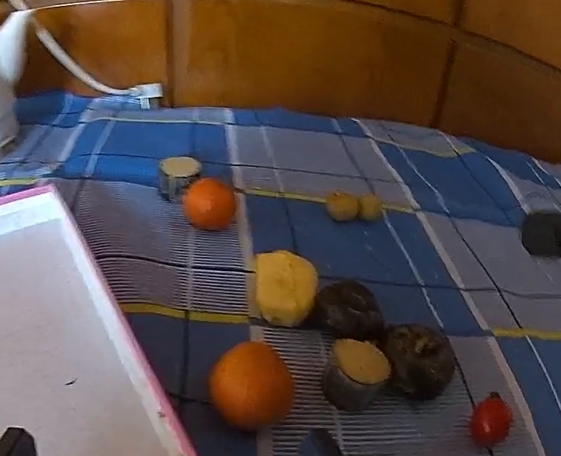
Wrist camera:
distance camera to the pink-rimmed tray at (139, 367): 0.18 metres
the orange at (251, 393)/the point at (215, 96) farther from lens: the point at (215, 96)
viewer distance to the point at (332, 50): 0.57 metres
